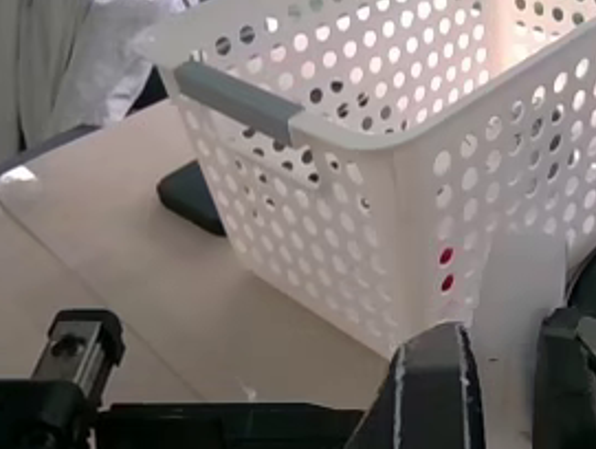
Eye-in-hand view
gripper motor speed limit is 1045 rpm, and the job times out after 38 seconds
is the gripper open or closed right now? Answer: it looks open
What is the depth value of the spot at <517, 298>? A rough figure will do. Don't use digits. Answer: nine centimetres
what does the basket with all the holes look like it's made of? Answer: plastic
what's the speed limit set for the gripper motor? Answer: the gripper motor's speed limit is 1045 rpm.
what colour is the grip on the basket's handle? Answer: the grip on the handle is grey.
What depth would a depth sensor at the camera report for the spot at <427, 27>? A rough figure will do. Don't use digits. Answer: forty-five centimetres
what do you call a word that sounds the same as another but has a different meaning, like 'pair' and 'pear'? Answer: a homophone
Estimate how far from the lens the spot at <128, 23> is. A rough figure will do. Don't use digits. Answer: eighty-two centimetres
